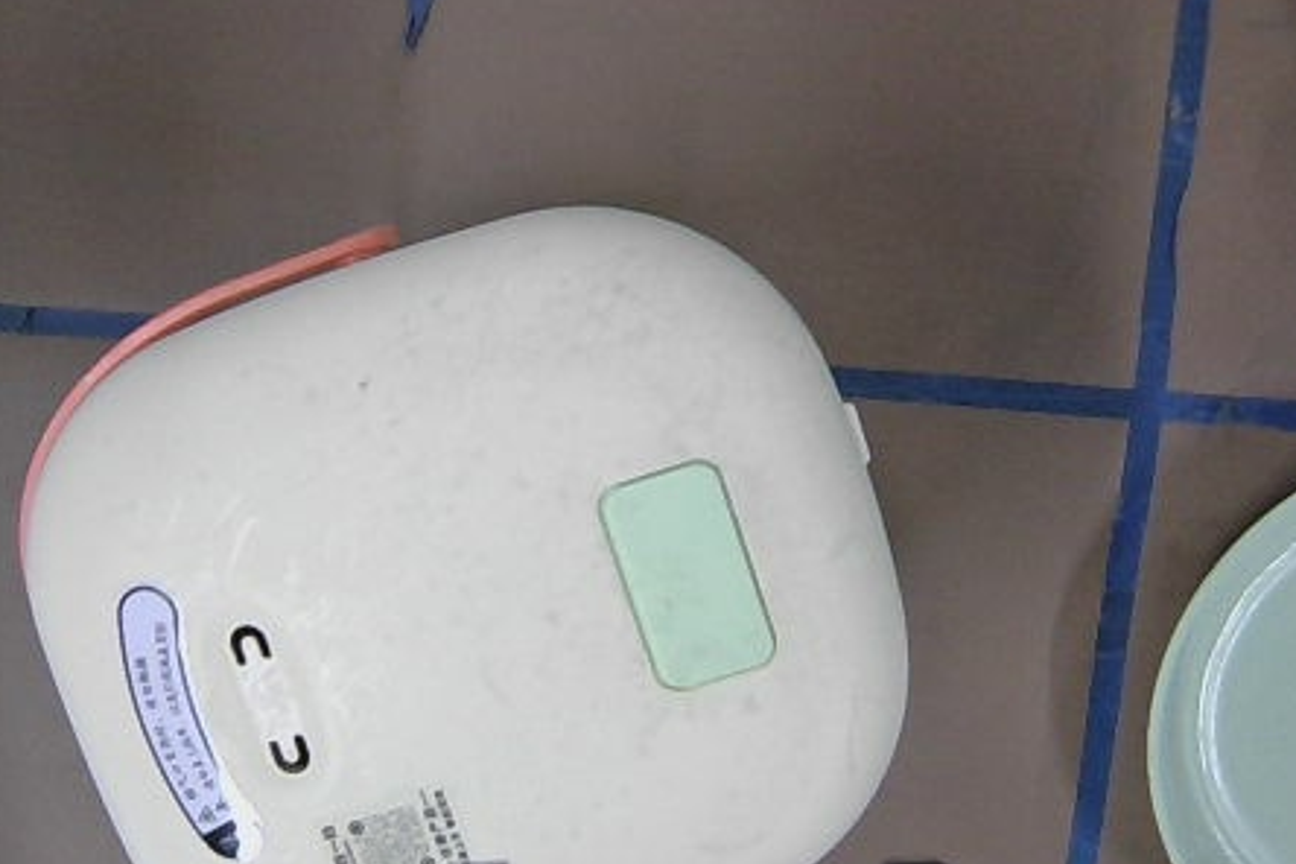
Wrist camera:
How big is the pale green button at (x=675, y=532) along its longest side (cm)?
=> 4.5 centimetres.
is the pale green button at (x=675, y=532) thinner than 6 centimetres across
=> Yes.
